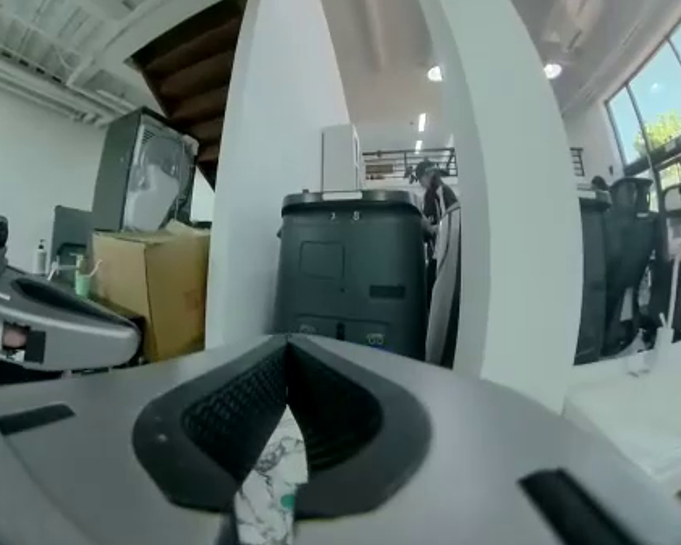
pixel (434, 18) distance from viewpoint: 50.4 cm
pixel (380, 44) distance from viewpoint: 349.5 cm
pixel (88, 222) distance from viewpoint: 185.5 cm
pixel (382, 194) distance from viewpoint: 74.6 cm
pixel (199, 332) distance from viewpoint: 89.9 cm
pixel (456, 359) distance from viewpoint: 68.1 cm
